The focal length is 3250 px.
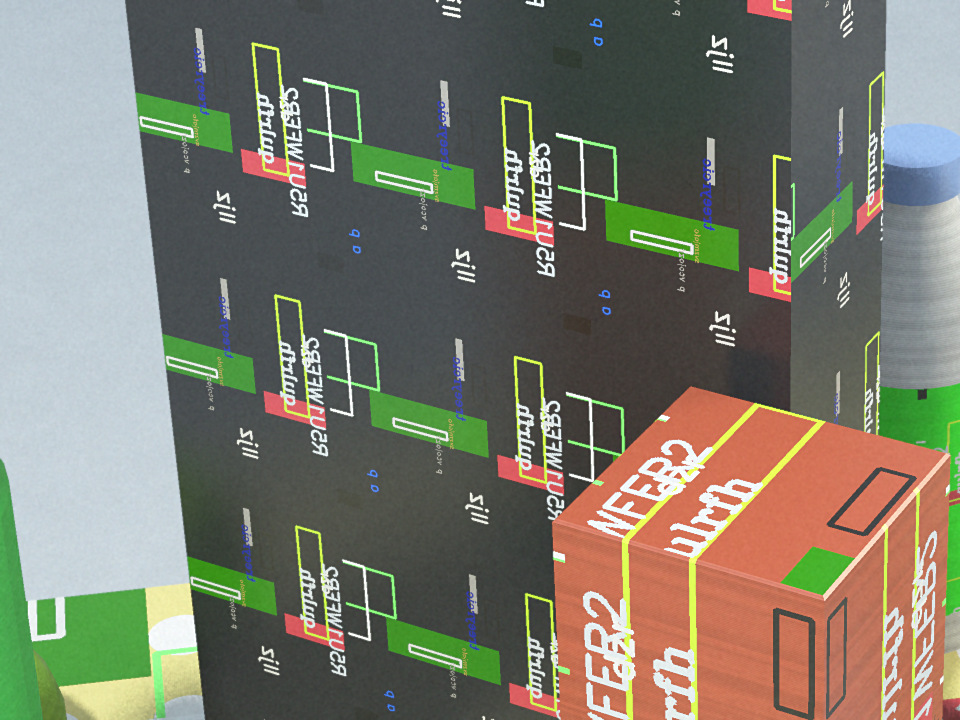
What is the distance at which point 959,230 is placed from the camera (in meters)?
0.996

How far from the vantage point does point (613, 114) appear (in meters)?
0.808

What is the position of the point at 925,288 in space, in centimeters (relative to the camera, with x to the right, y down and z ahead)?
(13.6, -2.2, 99.2)

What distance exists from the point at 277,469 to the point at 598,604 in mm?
177

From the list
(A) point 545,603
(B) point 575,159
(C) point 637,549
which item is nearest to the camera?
(C) point 637,549

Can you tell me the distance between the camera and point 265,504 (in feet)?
3.078

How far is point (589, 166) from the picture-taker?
81.9 centimetres

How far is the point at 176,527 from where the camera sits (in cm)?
263.5

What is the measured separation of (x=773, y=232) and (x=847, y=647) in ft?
0.353

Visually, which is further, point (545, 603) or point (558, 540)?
point (545, 603)

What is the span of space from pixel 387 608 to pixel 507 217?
145mm

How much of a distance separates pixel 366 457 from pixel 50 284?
6.964 feet

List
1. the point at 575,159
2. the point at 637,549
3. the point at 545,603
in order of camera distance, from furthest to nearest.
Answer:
the point at 545,603, the point at 575,159, the point at 637,549

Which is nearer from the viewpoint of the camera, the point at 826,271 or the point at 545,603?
the point at 826,271

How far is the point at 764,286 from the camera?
809 mm

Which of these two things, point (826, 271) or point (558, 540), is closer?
point (558, 540)

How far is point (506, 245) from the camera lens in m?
0.846

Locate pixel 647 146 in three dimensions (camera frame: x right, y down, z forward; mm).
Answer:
(42, -53, 807)

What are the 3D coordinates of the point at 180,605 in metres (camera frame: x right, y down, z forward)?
(-0.101, 0.083, 1.099)

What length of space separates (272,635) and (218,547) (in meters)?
0.031

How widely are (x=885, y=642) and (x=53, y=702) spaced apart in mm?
299

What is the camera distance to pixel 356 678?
953 mm

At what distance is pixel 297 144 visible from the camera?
86.7cm
